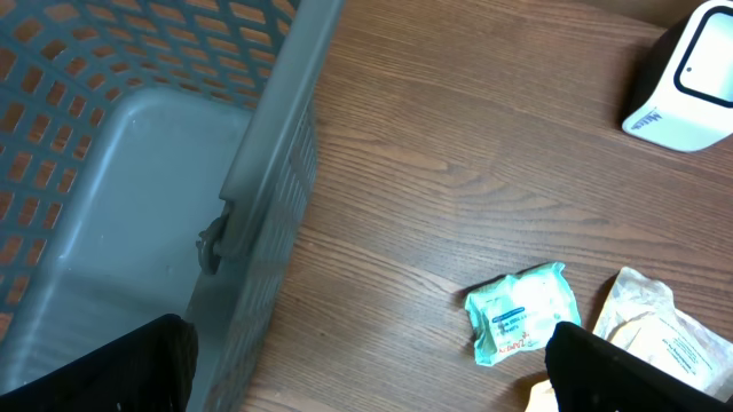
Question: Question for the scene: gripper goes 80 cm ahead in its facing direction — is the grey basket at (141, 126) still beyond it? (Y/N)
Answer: N

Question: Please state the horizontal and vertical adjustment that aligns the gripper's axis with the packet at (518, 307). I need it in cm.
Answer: You'd move 14.9 cm to the right and 17.8 cm down.

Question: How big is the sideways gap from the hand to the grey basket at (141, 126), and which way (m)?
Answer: 0.245 m to the left or so.

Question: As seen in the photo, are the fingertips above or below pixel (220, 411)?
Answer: The fingertips appear above pixel (220, 411) in the photo.

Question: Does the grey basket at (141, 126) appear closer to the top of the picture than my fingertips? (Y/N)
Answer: Y.

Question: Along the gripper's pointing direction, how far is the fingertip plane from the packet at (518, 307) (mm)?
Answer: About 215 mm, forward only.

